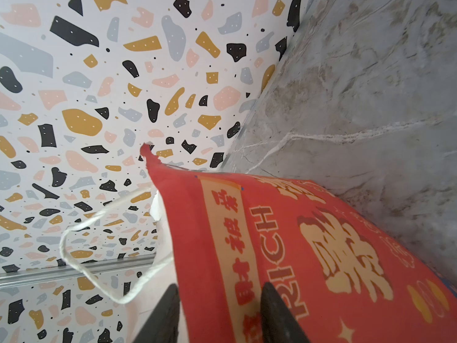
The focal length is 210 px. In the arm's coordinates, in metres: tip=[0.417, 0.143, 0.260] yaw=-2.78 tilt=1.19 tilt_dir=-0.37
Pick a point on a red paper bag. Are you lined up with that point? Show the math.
Red paper bag: at (354, 280)
Going straight down, the gripper lands at: (426, 253)
Error right in the picture ≈ 0.017 m, after correcting for the viewing angle (in raw pixels, the point is left of the landing spot)
Error up in the picture ≈ -0.001 m
Picture right, in the arm's axes = (cos(yaw), sin(yaw)) = (cos(-2.78), sin(-2.78)) = (-0.935, -0.354)
Picture up, in the arm's axes = (-sin(yaw), cos(yaw)) = (0.354, -0.935)
Move = error right · picture right + error up · picture up = 0.017 · (-0.935, -0.354) + (-0.001) · (0.354, -0.935) = (-0.016, -0.005) m
Target = tip + move = (0.417, 0.143) + (-0.016, -0.005) = (0.401, 0.138) m
Distance to move = √((-0.016)² + (-0.005)²) = 0.017 m
Lined up (within 0.02 m)? 0.017 < 0.02, so yes
